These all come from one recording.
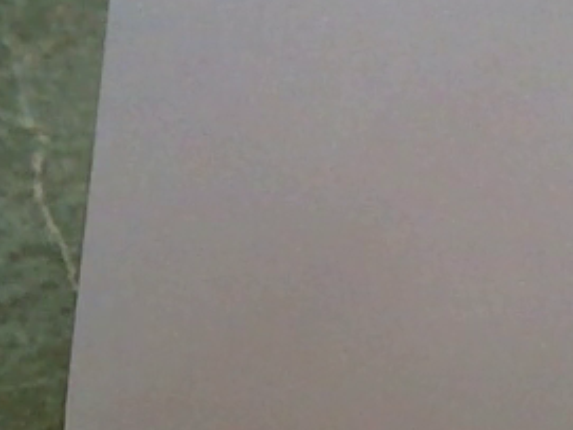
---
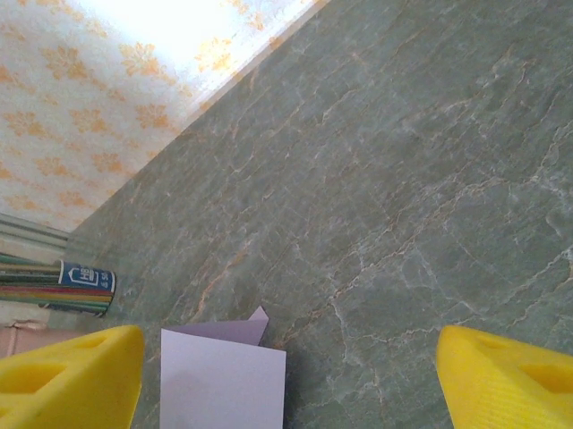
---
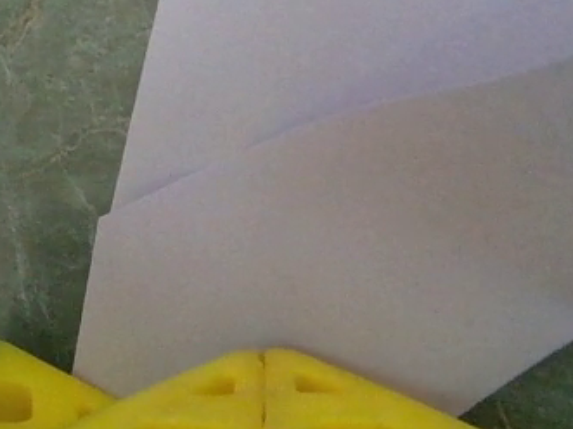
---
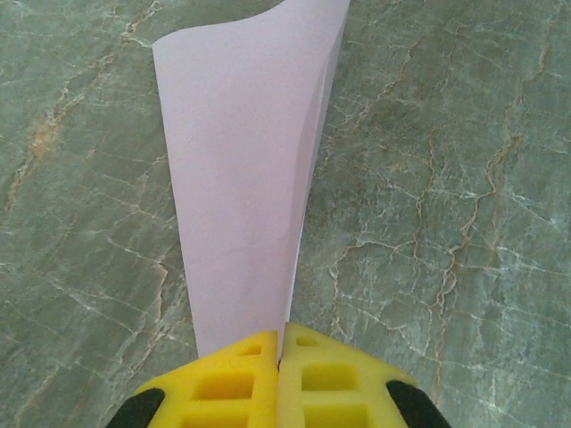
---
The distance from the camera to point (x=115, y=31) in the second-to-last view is 10.5 cm.
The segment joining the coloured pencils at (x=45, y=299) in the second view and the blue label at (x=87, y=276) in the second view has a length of 5.3 cm.
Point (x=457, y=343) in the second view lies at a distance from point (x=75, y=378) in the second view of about 8.3 cm.
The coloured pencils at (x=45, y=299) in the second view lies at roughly 43.4 cm from the camera.
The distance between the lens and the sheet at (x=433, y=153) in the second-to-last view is 8.0 cm.
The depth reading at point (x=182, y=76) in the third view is 9.9 cm.
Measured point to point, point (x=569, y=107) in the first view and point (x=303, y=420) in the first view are 4.3 cm apart.
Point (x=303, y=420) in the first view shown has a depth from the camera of 8.0 cm.
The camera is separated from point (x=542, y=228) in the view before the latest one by 7.5 cm.
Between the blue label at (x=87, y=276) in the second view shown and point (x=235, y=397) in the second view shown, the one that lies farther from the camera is the blue label at (x=87, y=276) in the second view shown.
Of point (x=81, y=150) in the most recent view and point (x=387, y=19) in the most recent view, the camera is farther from point (x=387, y=19) in the most recent view.
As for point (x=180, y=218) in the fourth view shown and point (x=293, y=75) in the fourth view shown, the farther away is point (x=293, y=75) in the fourth view shown.
